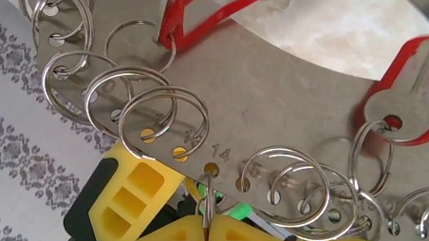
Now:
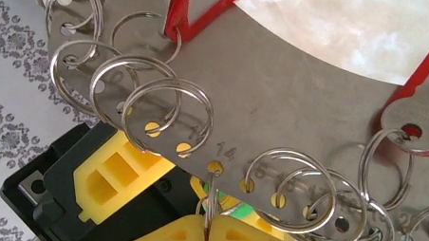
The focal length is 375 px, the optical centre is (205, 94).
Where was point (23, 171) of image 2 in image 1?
moved
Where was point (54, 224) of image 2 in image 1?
moved
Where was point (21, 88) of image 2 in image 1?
[46, 122]
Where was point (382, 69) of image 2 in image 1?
hidden
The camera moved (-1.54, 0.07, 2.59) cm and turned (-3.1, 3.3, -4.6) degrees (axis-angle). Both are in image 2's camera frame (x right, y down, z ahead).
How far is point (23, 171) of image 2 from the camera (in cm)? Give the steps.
Same point in image 1: it moved, so can't triangulate
Depth ~ 15.4 cm
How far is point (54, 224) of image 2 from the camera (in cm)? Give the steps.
Same point in image 1: it moved, so can't triangulate
Depth ~ 13.4 cm
